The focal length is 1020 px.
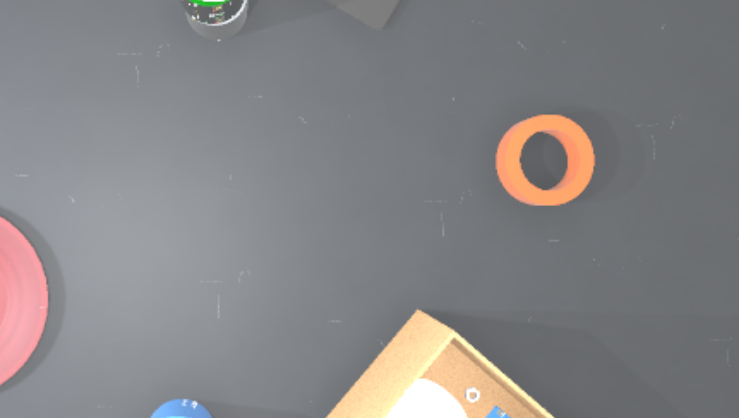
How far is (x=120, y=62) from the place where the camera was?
1235 mm

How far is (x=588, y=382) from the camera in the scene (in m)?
1.306

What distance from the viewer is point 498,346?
129.2cm

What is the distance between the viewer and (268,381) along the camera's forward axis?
49.51 inches

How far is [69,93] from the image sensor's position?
1.228m

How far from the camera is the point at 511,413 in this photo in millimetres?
1291
